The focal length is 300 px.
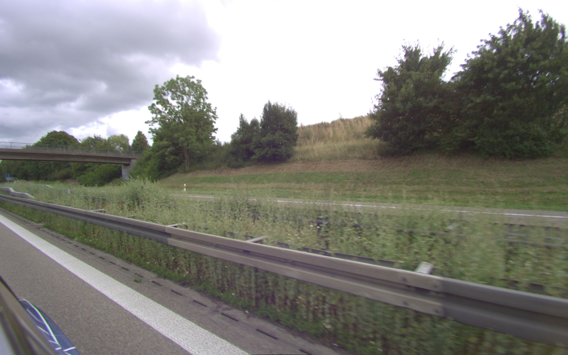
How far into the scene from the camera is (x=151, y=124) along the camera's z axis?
37.4m

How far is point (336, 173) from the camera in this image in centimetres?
2329

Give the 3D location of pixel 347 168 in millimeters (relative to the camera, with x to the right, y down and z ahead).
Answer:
(5362, -620, 23315)

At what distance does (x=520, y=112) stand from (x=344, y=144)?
13250 millimetres

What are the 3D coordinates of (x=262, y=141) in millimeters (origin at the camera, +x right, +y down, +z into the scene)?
(-1618, -3260, 28165)

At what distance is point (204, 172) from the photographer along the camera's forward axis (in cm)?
3697

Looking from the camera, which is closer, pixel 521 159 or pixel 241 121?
pixel 521 159

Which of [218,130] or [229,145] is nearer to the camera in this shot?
[229,145]

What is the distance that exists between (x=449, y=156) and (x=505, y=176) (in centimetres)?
378

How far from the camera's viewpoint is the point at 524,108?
1622cm

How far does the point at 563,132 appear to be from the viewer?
1595cm

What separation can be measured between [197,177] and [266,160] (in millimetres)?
11008

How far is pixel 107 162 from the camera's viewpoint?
61.0 metres

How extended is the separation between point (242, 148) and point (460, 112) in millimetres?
20363

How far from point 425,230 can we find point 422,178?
15.9 m

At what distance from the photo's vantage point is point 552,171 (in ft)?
48.5

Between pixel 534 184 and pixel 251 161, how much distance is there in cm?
2415

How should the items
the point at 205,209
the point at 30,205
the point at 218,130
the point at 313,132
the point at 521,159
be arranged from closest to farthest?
the point at 205,209
the point at 30,205
the point at 521,159
the point at 313,132
the point at 218,130

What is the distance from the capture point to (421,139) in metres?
20.9

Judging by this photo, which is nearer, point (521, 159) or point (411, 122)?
point (521, 159)

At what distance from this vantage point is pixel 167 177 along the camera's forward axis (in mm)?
43687

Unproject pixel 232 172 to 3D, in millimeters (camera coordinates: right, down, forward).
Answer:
(-5212, -375, 32948)

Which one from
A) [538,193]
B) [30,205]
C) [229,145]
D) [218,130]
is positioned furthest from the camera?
[218,130]
